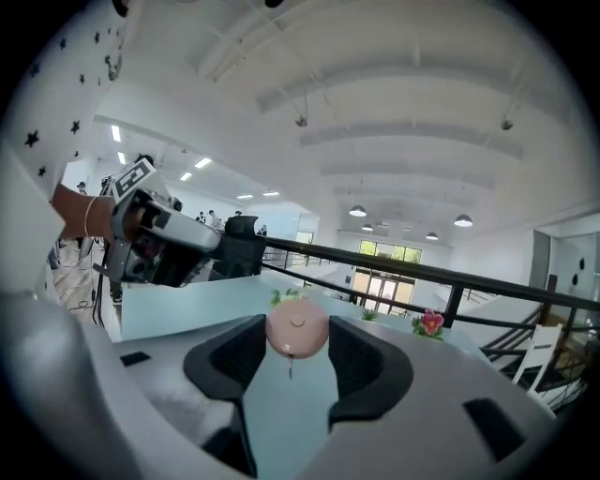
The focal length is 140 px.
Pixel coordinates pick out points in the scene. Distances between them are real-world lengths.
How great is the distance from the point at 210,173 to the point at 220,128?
11.647 ft

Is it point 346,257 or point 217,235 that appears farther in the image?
point 346,257

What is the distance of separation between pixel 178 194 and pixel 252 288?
6.537 metres

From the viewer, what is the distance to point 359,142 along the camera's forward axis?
293.7 centimetres

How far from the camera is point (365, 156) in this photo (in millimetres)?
3400

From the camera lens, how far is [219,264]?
3.317 feet

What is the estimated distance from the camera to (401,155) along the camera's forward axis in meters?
2.886

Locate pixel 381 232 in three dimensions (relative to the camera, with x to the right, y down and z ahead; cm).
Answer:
(381.9, -49.4, 612.3)

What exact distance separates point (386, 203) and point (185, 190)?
843.6cm

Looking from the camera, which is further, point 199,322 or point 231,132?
point 231,132

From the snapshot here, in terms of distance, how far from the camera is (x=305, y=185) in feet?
14.183

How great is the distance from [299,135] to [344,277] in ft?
20.794

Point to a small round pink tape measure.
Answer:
(298, 331)

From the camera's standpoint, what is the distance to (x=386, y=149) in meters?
2.892

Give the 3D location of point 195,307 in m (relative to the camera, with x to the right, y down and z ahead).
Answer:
(-0.340, 0.207, 0.377)

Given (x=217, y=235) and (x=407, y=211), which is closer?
(x=217, y=235)

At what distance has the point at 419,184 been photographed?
3527mm

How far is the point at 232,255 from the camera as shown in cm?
100.5
